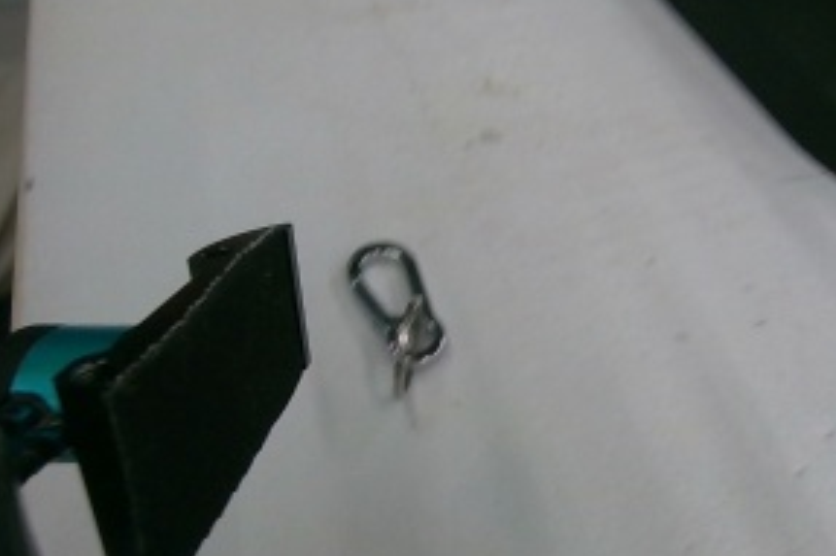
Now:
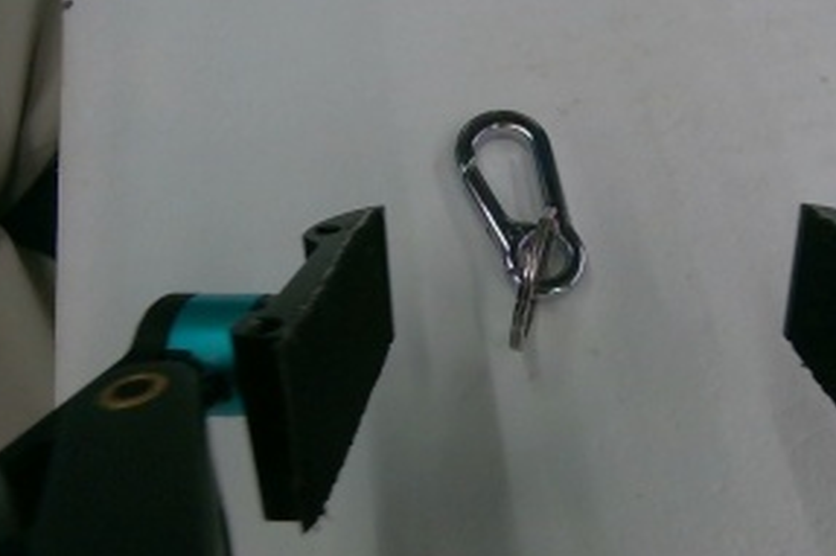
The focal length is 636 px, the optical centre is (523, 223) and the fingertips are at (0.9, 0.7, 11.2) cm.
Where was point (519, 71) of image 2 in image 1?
[390, 216]
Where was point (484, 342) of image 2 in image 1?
[372, 408]
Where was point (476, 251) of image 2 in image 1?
[364, 343]
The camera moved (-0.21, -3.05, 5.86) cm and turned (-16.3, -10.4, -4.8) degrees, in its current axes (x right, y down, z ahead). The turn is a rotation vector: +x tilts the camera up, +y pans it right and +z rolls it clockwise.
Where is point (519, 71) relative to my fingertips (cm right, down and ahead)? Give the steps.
Same point in image 1: (390, 216)
Lens distortion: small
Without the rotation = (390, 216) rotated by (16.3, 10.4, 4.8) degrees = (513, 25)
Shift in y = 25 - 71 = -46 px
Pixels from centre = 25 - 223 = -198 px
Depth = (focal length * move down - pixels from centre * move ahead) / shift = (636 * (-3.05) - (-198) * 5.86) / (-46) = (-1939.8 - (-1160.28)) / (-46) = -779.52 / (-46) = 16.9 cm
Right of the camera = (x - centre x) * depth / focal length = (519 - 523) * 16.9 / 636 = -0.1 cm
Down from the camera = (y - centre y) * depth / focal length = (71 - 223) * 16.9 / 636 = -4.0 cm
From the fingertips = (right, down, depth) - fingertips = (-0.1, -4.0, 16.9) - (0.9, 0.7, 11.2) = (-1.0, -4.7, 5.7) cm
If I closed now, would that point be between the fingertips? no
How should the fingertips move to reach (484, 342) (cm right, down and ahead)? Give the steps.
Same point in image 1: (372, 408)
Lens distortion: small
Without the rotation = (372, 408) rotated by (16.3, 10.4, 4.8) degrees = (488, 212)
Shift in y = 212 - 342 = -130 px
Pixels from centre = 212 - 223 = -11 px
Depth = (focal length * move down - pixels from centre * move ahead) / shift = (636 * (-3.05) - (-11) * 5.86) / (-130) = (-1939.8 - (-64.46)) / (-130) = -1875.34 / (-130) = 14.4 cm
Right of the camera = (x - centre x) * depth / focal length = (484 - 523) * 14.4 / 636 = -0.9 cm
Down from the camera = (y - centre y) * depth / focal length = (342 - 223) * 14.4 / 636 = 2.7 cm
From the fingertips = (right, down, depth) - fingertips = (-0.9, 2.7, 14.4) - (0.9, 0.7, 11.2) = (-1.8, 2.0, 3.2) cm
If I closed now, would that point be between the fingertips? no
